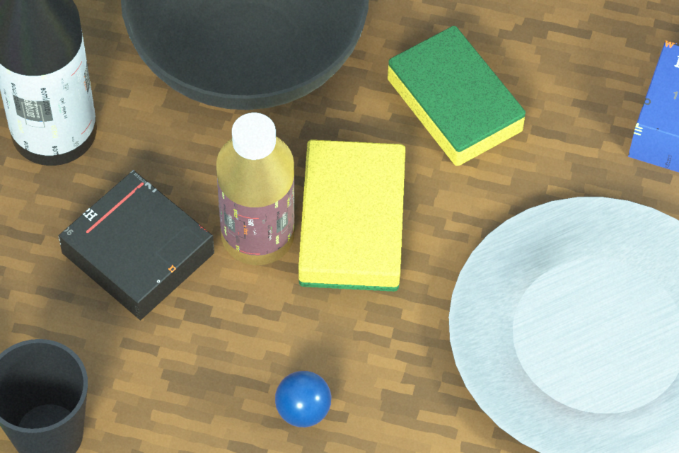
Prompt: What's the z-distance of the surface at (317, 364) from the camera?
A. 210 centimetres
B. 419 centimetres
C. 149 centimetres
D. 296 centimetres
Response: C

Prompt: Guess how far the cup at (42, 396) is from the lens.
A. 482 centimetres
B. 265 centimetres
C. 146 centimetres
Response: C

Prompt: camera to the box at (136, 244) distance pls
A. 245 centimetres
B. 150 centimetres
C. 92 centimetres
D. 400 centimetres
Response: B

